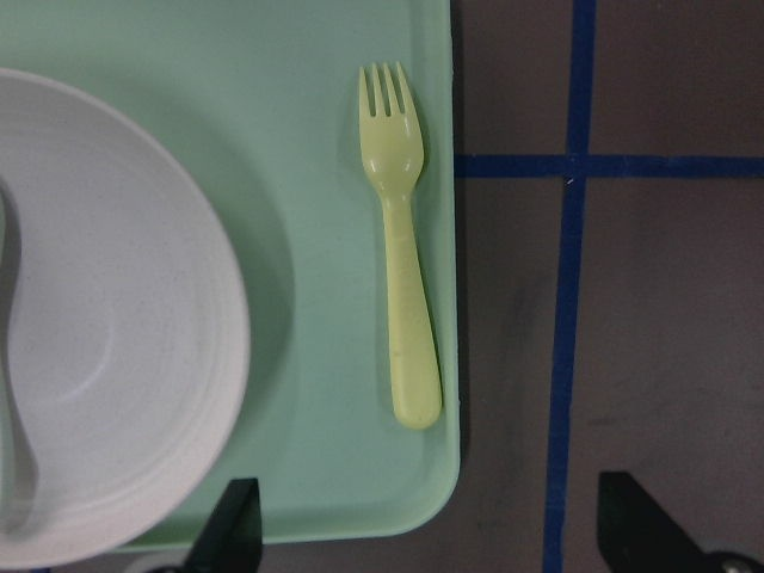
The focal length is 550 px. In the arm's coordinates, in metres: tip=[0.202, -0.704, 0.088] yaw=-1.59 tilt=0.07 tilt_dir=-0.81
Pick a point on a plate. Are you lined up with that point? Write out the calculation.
Plate: at (125, 333)
Where the gripper would land: (404, 411)
Offset right in the image: about -0.118 m
Offset up in the image: about 0.037 m
Image right, in the arm's axes = (cos(yaw), sin(yaw)) = (cos(-1.59), sin(-1.59)) = (-0.019, -1.000)
Image up, in the arm's axes = (-sin(yaw), cos(yaw)) = (1.000, -0.019)
Move = offset right * image right + offset up * image up = -0.118 * (-0.019, -1.000) + 0.037 * (1.000, -0.019) = (0.039, 0.117) m
Target = tip + move = (0.202, -0.704) + (0.039, 0.117) = (0.241, -0.587) m
Distance to move = sqrt(0.039^2 + 0.117^2) = 0.123 m
Lined up (within 0.02 m)? 0.123 >= 0.02, so no
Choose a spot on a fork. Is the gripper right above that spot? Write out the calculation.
Fork: at (388, 124)
Where the gripper would land: (404, 411)
Offset right in the image: about -0.004 m
Offset up in the image: about 0.121 m
Image right, in the arm's axes = (cos(yaw), sin(yaw)) = (cos(-1.59), sin(-1.59)) = (-0.019, -1.000)
Image up, in the arm's axes = (-sin(yaw), cos(yaw)) = (1.000, -0.019)
Move = offset right * image right + offset up * image up = -0.004 * (-0.019, -1.000) + 0.121 * (1.000, -0.019) = (0.121, 0.002) m
Target = tip + move = (0.202, -0.704) + (0.121, 0.002) = (0.323, -0.702) m
Distance to move = sqrt(0.121^2 + 0.002^2) = 0.121 m
Lined up (within 0.02 m)? 0.121 >= 0.02, so no
